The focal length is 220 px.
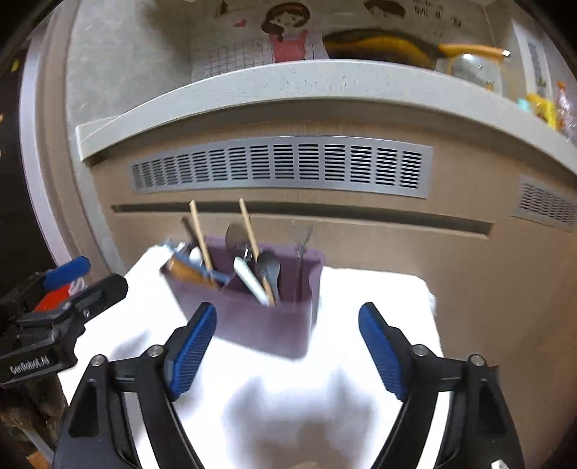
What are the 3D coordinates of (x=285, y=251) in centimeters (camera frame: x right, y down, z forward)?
(-0.3, 0.8, 25.9)

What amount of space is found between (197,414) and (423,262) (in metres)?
0.407

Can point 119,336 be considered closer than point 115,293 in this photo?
No

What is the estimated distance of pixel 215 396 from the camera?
201mm

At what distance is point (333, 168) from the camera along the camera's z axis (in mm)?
301

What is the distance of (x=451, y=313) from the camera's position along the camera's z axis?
1.226ft

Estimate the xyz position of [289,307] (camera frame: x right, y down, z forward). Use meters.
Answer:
(0.002, 0.056, 0.190)

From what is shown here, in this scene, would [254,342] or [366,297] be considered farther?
[366,297]

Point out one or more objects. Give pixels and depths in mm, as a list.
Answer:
- white-handled utensil [251,280]: 250 mm

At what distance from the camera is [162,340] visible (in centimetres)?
26.4

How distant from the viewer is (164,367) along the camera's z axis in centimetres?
6.7

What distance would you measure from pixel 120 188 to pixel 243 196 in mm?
357

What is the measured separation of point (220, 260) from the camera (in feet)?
0.951

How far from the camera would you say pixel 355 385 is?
0.206 m

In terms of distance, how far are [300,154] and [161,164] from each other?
27.6 centimetres

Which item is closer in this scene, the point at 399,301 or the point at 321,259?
the point at 321,259

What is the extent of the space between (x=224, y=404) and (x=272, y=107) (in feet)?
1.266

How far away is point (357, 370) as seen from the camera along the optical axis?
222mm
